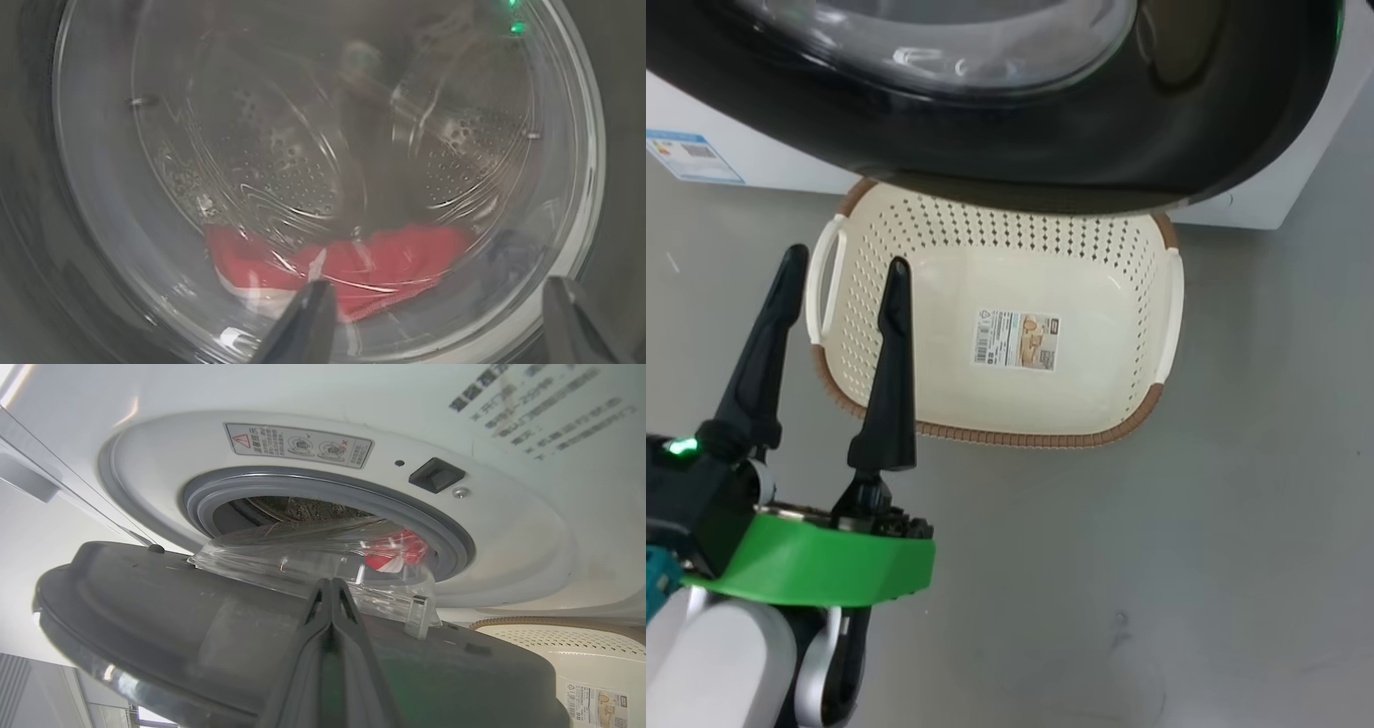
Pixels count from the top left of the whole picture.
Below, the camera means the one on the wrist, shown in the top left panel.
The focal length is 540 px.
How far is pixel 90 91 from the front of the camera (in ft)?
1.103

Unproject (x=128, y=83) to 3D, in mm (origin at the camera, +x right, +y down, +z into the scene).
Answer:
(-113, -58, 347)

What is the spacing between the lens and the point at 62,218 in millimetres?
348

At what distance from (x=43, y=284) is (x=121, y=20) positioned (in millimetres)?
160

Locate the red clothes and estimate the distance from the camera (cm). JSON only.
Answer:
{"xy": [364, 258], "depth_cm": 40.0}

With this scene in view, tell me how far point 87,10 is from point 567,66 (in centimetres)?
25.9

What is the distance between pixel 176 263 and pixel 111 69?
0.130 meters

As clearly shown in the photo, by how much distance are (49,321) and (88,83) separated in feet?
0.467

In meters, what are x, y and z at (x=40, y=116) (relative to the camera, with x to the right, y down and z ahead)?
(-0.152, -0.036, 0.329)

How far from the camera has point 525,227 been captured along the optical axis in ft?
1.080

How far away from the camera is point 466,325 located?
13.88 inches

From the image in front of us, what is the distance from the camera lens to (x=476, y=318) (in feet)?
1.146

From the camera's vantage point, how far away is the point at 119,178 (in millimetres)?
363

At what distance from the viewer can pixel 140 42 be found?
33.5 cm

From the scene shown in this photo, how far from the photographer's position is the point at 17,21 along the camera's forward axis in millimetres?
297
